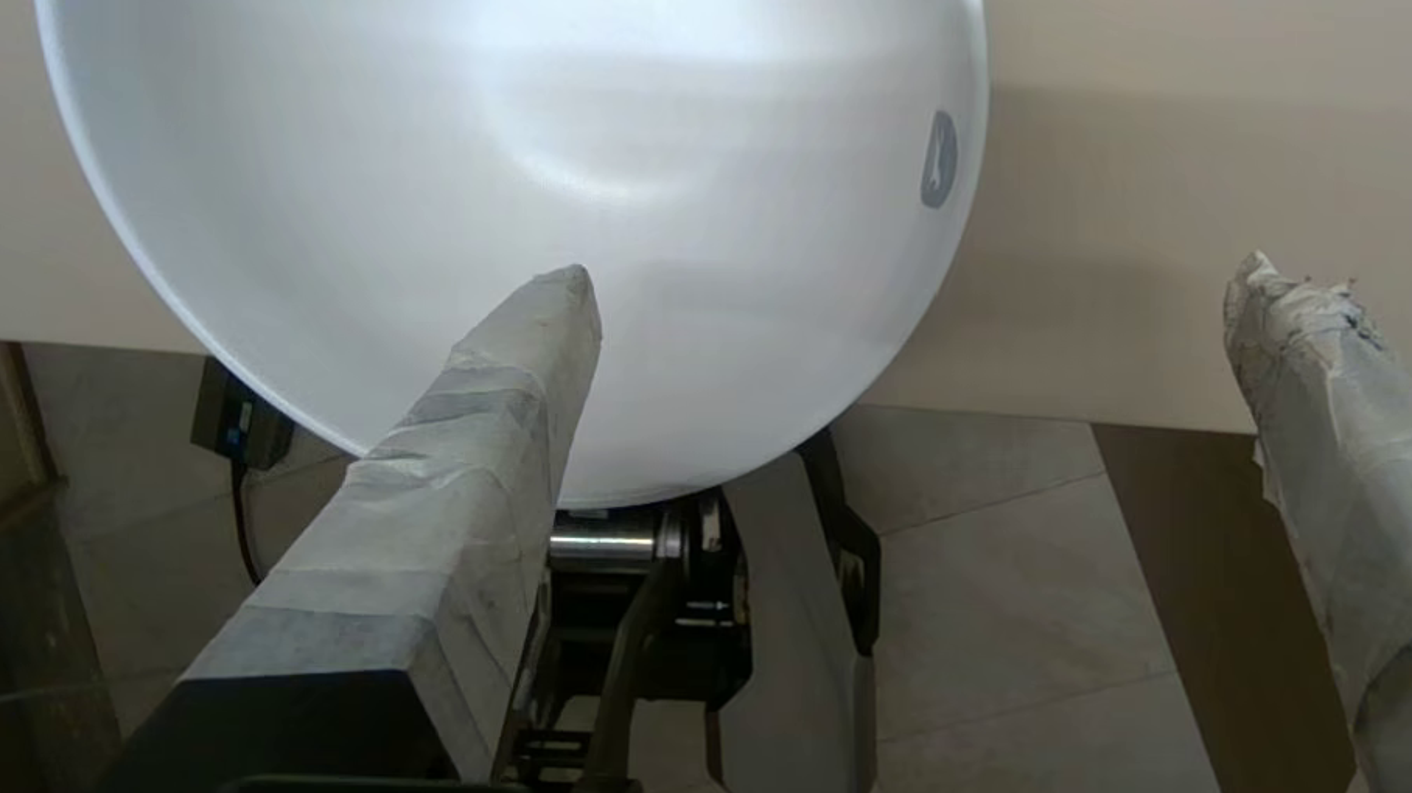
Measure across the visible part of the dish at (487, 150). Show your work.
Real size ≈ 11.1 cm
Edges: (75, 150), (982, 150)
Size in the image = 982 - 75 = 907 px
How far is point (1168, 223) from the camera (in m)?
0.184
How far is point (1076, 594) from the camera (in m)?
1.344
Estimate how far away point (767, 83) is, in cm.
16.7
